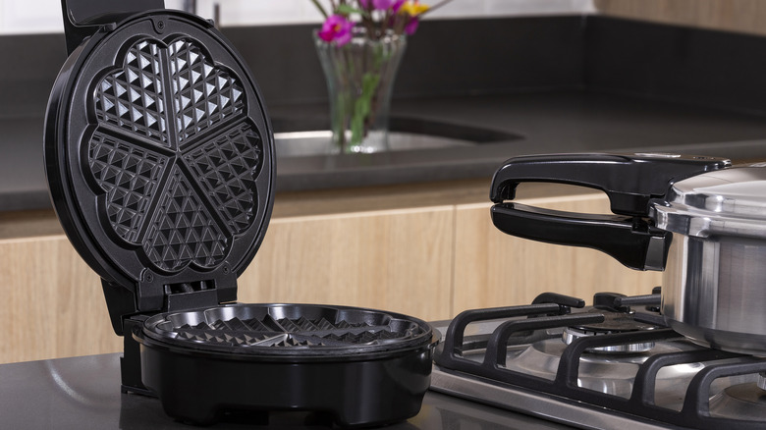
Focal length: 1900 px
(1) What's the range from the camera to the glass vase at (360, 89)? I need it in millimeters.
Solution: Somewhere near 2867 millimeters.
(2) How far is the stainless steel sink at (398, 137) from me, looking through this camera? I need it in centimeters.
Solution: Maybe 316.7 centimeters.
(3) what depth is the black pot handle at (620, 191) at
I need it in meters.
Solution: About 1.332 meters.
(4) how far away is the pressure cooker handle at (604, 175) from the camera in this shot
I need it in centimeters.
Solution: About 133.6 centimeters from the camera.
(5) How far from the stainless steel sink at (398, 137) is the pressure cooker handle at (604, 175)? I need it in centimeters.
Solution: Approximately 183.9 centimeters.
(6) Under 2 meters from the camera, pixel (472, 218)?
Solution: no
